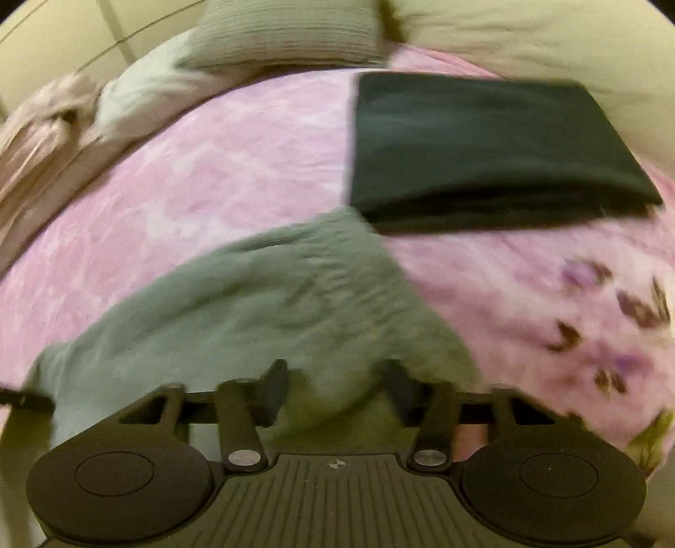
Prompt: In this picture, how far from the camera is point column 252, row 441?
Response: 6.3 centimetres

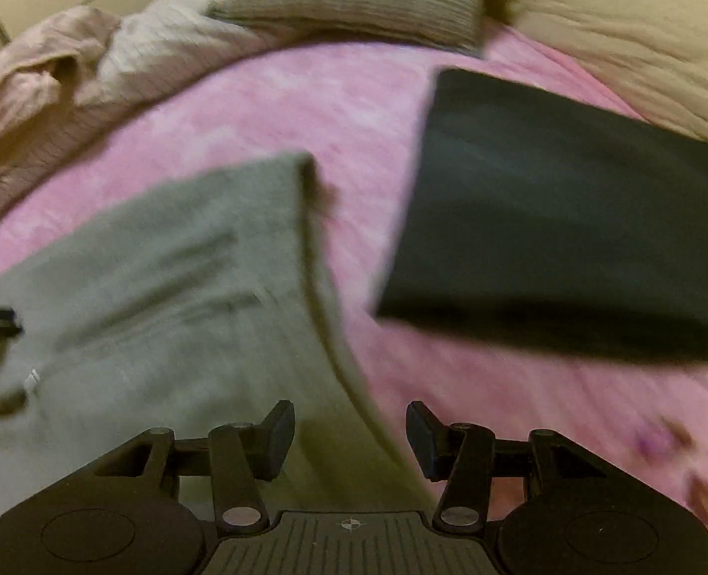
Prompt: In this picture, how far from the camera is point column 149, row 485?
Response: 5.8 centimetres

